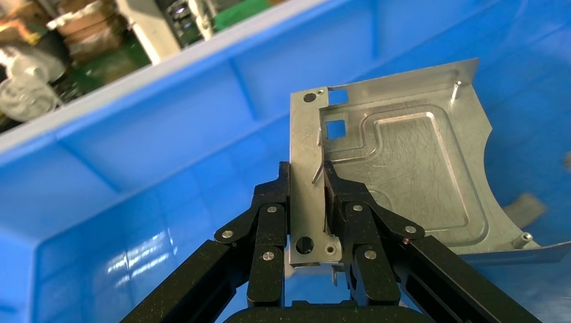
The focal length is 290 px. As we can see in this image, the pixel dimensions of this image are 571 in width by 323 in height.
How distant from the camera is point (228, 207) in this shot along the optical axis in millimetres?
269

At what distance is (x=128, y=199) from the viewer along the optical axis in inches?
11.96

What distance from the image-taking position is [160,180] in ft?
1.009

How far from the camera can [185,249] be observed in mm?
254

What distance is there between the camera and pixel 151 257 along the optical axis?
0.257m

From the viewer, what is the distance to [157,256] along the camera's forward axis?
10.12 inches

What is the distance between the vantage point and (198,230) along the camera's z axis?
0.860 feet
